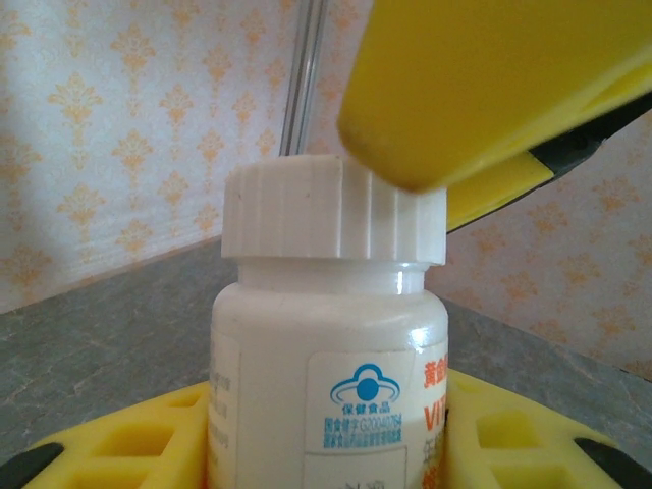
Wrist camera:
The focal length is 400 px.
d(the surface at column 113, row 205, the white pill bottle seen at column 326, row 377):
55 centimetres
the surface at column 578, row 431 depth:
7 centimetres
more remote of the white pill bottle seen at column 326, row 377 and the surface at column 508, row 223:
the surface at column 508, row 223
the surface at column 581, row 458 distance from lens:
6 centimetres
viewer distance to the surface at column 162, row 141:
56 centimetres
